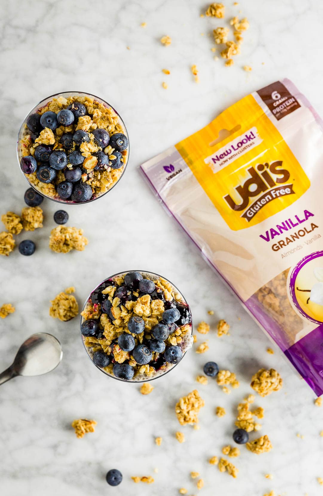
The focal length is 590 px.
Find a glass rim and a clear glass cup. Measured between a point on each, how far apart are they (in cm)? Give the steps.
Glass rim: pixel (62, 200), depth ≈ 42.1 cm
Clear glass cup: pixel (27, 132), depth ≈ 42.3 cm
Difference across the image ≈ 5.5 cm
Depth difference = 42.3 - 42.1 = 0.2 cm
Distance = √(difference across the image² + depth difference²) = √(5.5² + 0.2²) = 5.5 cm
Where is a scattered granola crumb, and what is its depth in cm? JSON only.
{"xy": [266, 382], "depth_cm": 47.1}
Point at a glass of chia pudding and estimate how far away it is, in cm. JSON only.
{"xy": [136, 326], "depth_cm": 38.6}
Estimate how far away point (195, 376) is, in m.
0.479
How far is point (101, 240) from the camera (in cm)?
47.6
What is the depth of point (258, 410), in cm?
48.0
